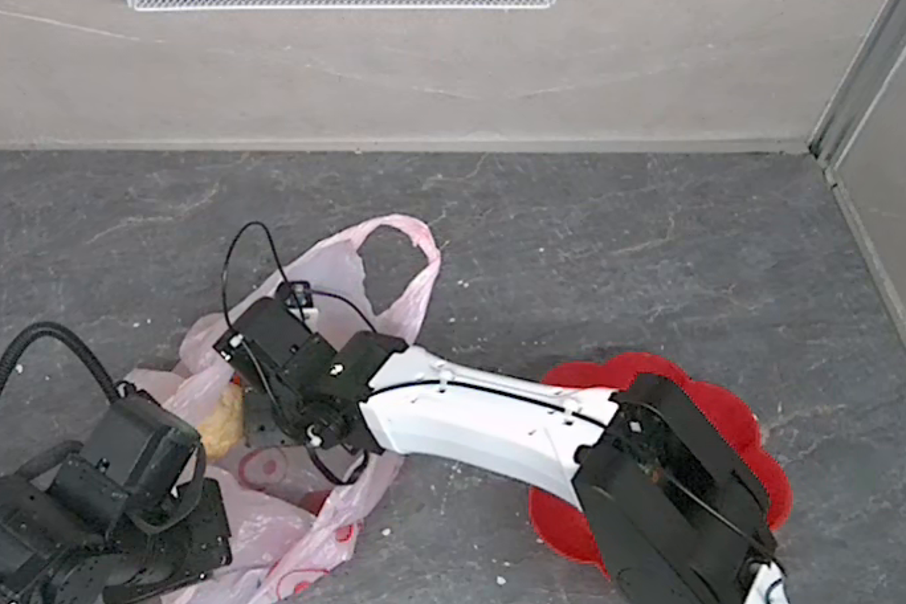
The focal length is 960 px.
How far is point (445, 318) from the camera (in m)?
1.072
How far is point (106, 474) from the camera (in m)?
0.594
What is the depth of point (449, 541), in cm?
91.0
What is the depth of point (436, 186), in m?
1.203
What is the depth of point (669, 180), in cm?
120.7
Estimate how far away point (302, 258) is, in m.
0.842
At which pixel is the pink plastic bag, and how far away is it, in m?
(298, 522), 0.826 m
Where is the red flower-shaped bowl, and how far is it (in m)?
(734, 419), 0.951 m
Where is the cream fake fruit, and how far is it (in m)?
(224, 431), 0.916 m
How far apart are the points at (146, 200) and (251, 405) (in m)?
0.412
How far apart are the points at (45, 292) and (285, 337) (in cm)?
44.7
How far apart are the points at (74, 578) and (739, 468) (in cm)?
39.1
